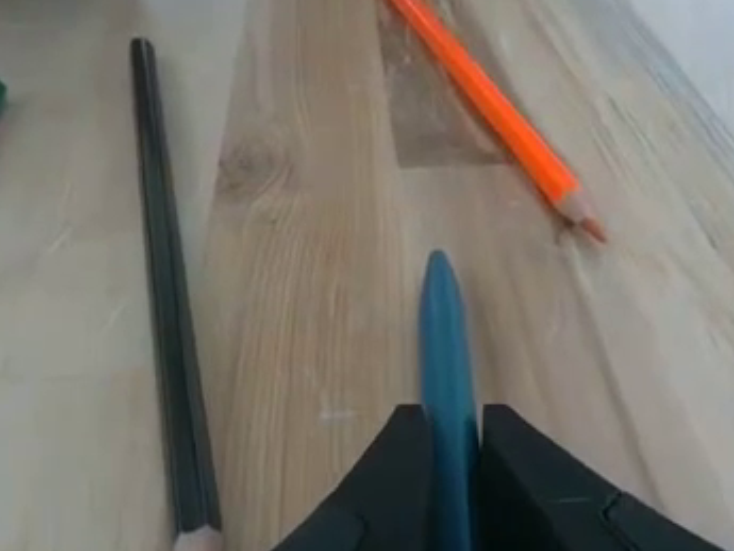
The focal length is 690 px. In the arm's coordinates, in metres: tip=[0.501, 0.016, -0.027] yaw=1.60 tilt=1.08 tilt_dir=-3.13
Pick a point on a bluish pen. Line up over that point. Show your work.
Bluish pen: at (443, 362)
Spot straight below the gripper: (453, 429)
Offset right in the picture ≈ -0.002 m
Offset up in the picture ≈ 0.011 m
Picture right, in the arm's axes = (cos(yaw), sin(yaw)) = (cos(1.60), sin(1.60)) = (-0.029, 1.000)
Picture up, in the arm's axes = (-sin(yaw), cos(yaw)) = (-1.000, -0.029)
Move = offset right × picture right + offset up × picture up = -0.002 × (-0.029, 1.000) + 0.011 × (-1.000, -0.029) = (-0.011, -0.002) m
New position = tip + move = (0.501, 0.016) + (-0.011, -0.002) = (0.490, 0.014) m
Distance to move = √((-0.011)² + (-0.002)²) = 0.011 m
Lined up to begin with (within 0.02 m)? 0.011 < 0.02, so yes
